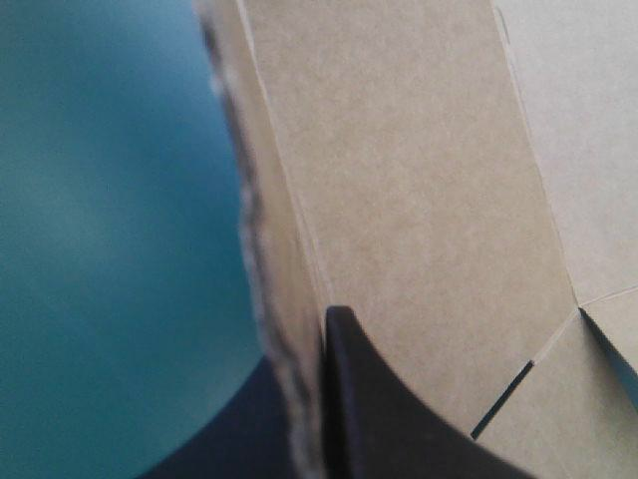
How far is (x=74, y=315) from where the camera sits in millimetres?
317

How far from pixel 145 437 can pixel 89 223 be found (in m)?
0.139

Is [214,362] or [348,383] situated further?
[214,362]

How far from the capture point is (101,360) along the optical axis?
31.4 centimetres

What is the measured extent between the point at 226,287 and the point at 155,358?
6.4cm

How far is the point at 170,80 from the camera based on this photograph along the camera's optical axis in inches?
12.50

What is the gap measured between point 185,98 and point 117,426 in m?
0.211

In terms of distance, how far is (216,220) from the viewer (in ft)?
1.006

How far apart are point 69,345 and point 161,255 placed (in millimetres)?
84

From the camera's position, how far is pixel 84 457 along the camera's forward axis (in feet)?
1.029

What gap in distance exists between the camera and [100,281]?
31.5cm

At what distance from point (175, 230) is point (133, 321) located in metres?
0.064

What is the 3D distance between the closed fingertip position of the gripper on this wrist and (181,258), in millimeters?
206

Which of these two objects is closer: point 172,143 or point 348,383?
point 348,383

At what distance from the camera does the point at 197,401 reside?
12.07 inches

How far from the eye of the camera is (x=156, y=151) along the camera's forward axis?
0.312m

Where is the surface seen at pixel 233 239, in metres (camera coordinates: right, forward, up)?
(-0.051, 0.309, -0.016)

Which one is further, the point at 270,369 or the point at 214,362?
the point at 214,362

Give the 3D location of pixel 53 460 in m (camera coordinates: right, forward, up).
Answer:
(-0.166, 0.316, -0.156)

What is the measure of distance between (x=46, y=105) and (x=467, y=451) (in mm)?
336

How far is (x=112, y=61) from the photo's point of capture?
1.036 feet

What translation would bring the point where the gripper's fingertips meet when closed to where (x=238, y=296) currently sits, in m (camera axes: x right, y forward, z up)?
(-0.049, 0.186, -0.019)

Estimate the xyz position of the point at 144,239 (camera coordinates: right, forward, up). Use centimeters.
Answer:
(-10.7, 31.1, -1.5)

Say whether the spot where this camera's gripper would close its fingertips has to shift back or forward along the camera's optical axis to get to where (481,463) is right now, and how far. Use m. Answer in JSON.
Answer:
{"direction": "back", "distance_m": 0.061}

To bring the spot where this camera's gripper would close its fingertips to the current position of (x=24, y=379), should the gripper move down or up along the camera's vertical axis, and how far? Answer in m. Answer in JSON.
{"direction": "down", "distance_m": 0.074}
